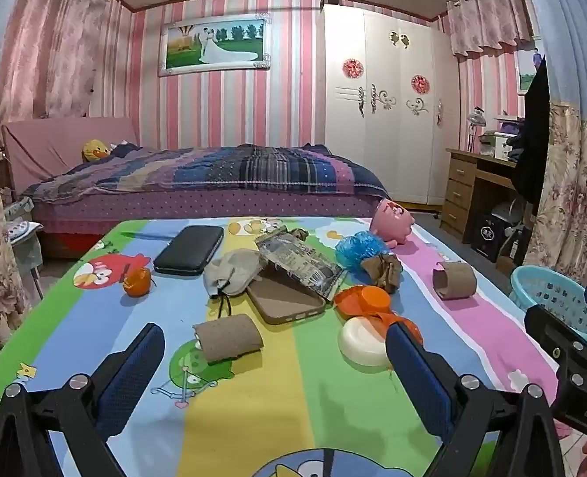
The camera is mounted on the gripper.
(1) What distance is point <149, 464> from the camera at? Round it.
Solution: Roughly 12 cm
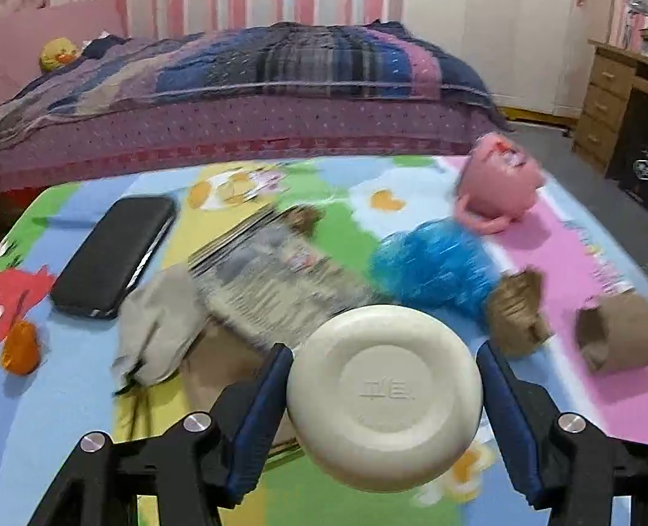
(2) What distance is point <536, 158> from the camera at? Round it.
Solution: Roughly 176 cm
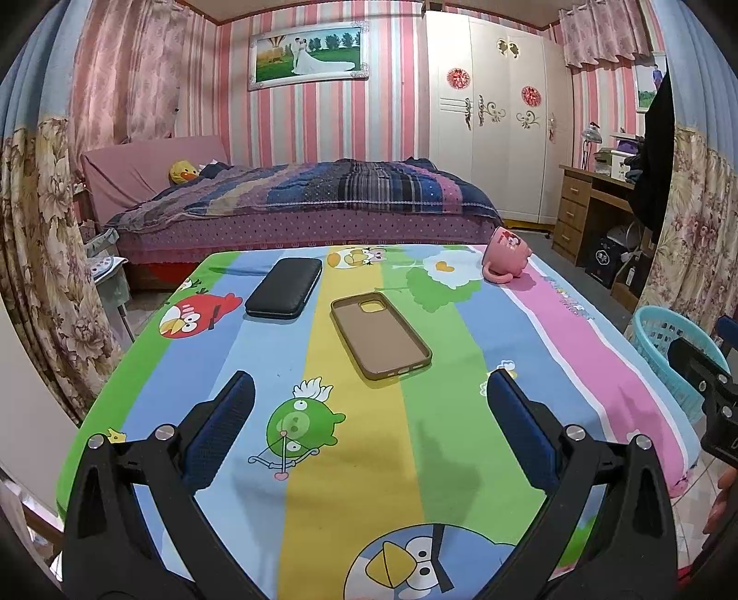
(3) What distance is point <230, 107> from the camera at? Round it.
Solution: Roughly 249 cm
